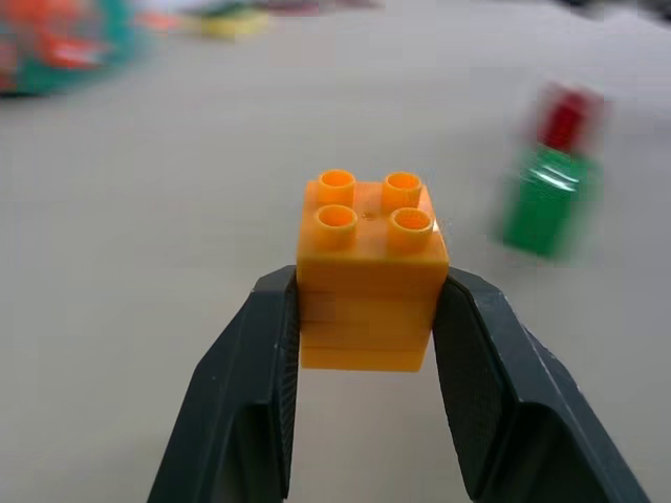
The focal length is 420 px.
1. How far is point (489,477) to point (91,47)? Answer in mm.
479 mm
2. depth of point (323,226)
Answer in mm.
88 mm
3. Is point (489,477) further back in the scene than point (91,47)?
No
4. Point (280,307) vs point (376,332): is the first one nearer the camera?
Yes
